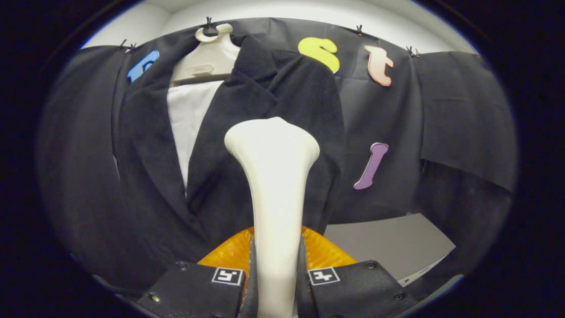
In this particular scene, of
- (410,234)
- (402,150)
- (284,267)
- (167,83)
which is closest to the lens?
(284,267)

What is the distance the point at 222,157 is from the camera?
0.19 metres

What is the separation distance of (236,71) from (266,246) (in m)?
0.23

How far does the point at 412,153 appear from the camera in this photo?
74.4 centimetres

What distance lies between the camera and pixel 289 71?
215mm

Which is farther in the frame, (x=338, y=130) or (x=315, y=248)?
(x=338, y=130)

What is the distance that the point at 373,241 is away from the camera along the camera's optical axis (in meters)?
0.40

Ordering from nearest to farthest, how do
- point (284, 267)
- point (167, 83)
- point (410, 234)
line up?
point (284, 267)
point (167, 83)
point (410, 234)

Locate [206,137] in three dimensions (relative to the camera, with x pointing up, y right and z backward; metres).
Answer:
(0.031, -0.092, -0.186)

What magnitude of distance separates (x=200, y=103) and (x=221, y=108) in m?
0.04

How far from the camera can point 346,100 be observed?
661 millimetres

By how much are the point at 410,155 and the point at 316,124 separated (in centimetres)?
87.2

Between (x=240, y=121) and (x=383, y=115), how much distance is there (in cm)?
78.7

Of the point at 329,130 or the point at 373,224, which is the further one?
the point at 373,224

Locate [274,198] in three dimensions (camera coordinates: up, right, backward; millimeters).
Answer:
(-31, -5, -110)

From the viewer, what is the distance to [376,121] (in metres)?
0.71

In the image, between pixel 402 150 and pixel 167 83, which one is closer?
pixel 167 83

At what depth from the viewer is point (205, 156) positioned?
188mm

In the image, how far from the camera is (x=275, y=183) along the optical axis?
11.2 centimetres

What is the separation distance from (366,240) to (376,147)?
0.54 metres

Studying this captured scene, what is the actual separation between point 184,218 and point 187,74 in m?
0.25

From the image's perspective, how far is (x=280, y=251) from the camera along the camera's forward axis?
9.6cm

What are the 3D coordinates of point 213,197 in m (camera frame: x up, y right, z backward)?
(-0.062, -0.099, -0.215)
